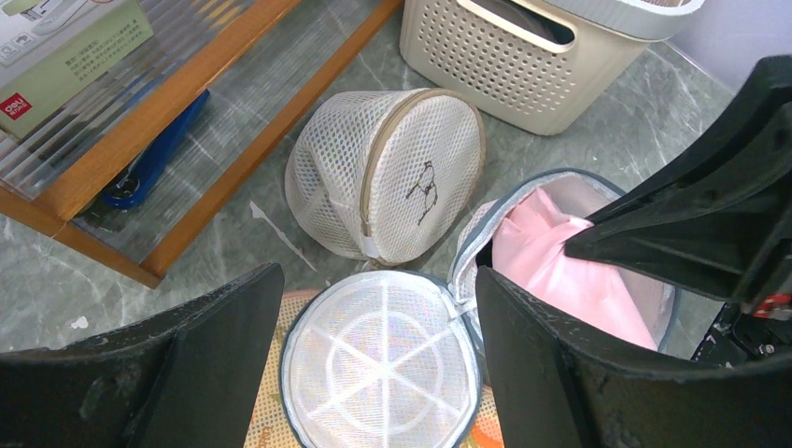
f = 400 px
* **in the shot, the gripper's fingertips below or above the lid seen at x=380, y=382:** above
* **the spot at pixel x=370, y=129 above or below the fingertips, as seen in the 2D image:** above
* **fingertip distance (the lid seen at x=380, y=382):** 18.8cm
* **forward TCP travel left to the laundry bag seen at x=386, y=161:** 14.0cm
